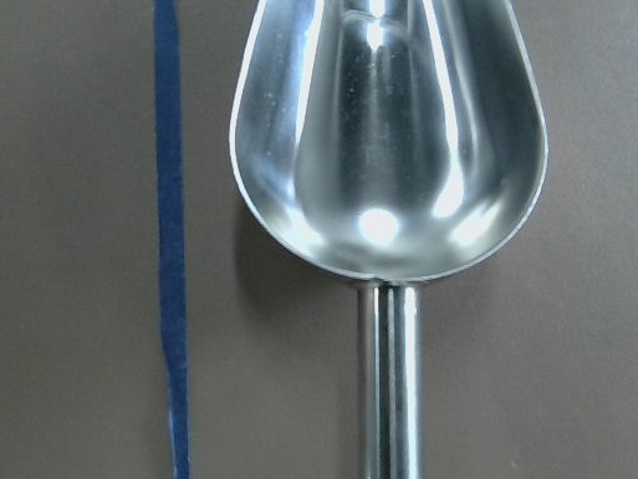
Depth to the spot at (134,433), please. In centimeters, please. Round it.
21 centimeters.

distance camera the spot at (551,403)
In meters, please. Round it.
0.21 meters.

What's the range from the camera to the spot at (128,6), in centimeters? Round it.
23 centimeters.

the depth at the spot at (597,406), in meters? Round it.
0.21 meters.

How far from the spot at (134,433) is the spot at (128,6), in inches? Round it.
6 inches.

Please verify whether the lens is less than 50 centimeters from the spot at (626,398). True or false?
True.

